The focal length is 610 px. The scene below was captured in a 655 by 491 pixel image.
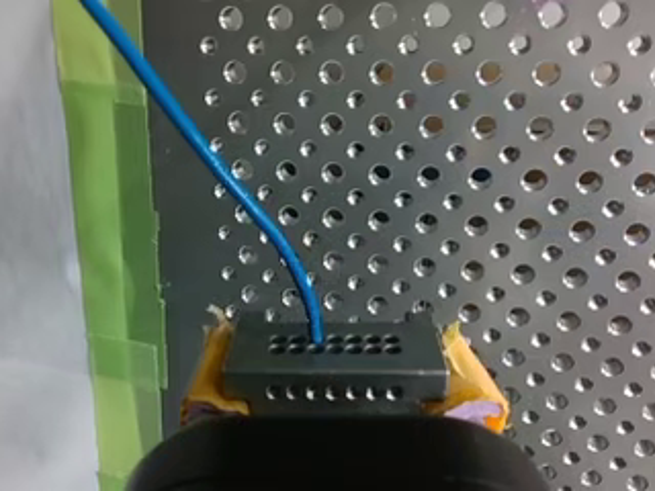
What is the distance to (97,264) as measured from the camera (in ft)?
0.98

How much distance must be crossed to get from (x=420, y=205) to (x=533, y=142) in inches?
1.95

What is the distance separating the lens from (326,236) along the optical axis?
0.884 feet

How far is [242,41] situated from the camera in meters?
0.25

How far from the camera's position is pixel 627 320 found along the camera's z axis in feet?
0.85

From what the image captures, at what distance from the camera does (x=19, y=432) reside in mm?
359

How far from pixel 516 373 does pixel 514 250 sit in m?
0.06

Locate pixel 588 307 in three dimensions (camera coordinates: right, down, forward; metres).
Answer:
(0.108, 0.026, 0.257)

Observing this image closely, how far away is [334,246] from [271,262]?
3.1cm

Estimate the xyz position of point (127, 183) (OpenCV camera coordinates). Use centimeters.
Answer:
(-9.1, -2.8, 28.0)

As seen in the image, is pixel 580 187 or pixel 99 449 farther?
pixel 99 449

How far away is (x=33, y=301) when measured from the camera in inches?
12.69

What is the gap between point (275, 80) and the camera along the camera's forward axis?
25.0 centimetres

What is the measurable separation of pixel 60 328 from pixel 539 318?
0.24 meters

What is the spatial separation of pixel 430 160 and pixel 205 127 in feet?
0.31

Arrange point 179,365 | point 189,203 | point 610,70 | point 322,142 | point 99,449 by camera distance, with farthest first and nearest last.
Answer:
point 99,449, point 179,365, point 189,203, point 322,142, point 610,70

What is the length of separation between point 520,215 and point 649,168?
0.05 m

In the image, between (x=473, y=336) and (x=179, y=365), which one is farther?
(x=179, y=365)

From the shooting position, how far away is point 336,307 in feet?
0.93

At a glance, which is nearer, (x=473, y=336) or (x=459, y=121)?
(x=459, y=121)

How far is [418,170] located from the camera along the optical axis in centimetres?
25.1

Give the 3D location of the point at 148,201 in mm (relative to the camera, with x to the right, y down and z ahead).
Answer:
(-82, -20, 282)

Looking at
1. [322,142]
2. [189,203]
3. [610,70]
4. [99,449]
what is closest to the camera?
[610,70]
